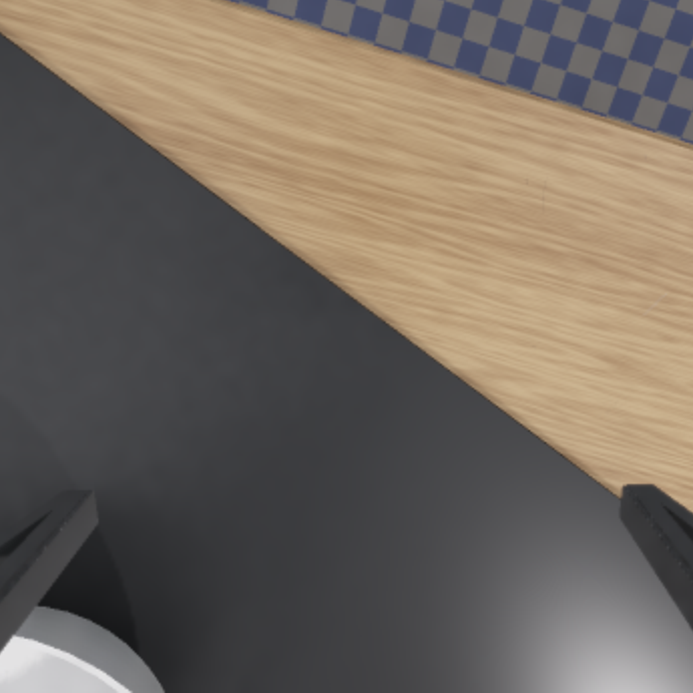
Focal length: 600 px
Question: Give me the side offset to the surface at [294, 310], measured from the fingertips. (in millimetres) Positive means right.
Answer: -27

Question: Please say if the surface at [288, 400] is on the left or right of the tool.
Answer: left

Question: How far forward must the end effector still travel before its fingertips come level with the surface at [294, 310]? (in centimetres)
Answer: 12

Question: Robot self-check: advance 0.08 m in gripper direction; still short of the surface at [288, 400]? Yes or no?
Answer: Yes

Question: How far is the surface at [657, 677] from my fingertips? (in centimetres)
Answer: 24

